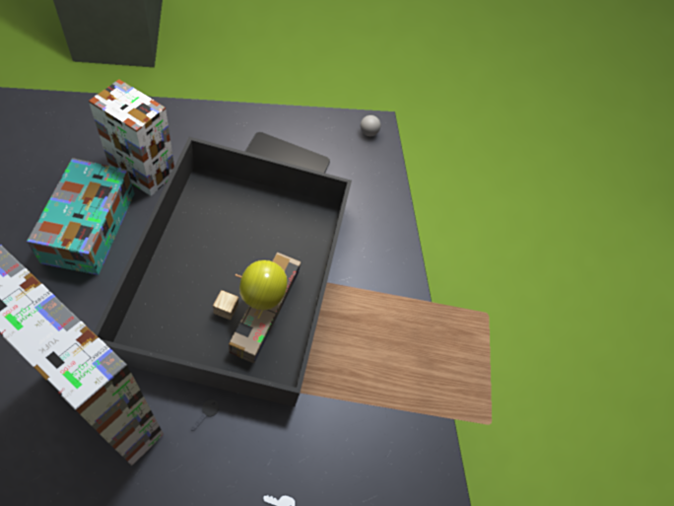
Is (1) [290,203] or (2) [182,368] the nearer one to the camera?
(2) [182,368]

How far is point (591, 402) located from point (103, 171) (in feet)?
5.11

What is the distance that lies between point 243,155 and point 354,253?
266 millimetres

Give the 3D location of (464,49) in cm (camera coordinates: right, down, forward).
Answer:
(59.9, -95.4, 248.9)

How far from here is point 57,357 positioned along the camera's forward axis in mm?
500

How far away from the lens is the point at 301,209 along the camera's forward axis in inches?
39.29

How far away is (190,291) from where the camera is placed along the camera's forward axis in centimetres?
87.8

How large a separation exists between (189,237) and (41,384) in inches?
12.48

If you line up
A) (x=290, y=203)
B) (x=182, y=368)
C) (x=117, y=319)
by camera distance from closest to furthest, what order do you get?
1. (x=182, y=368)
2. (x=117, y=319)
3. (x=290, y=203)

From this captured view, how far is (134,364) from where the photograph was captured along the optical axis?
78.8 cm

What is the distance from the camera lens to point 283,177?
0.98 meters

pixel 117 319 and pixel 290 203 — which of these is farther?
pixel 290 203

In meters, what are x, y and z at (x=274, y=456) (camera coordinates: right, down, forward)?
(-0.091, 0.296, 0.771)

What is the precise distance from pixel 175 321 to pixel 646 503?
4.897 ft

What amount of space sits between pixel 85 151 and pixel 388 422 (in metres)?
0.73

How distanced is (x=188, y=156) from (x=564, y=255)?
4.939 feet

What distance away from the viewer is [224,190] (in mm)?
991

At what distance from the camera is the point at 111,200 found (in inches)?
34.11

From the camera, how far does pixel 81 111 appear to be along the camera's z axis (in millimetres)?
1035

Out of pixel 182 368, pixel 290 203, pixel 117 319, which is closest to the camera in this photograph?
pixel 182 368

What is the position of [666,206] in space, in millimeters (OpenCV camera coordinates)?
(1369, -193, 2178)

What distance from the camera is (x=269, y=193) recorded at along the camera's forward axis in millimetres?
1005
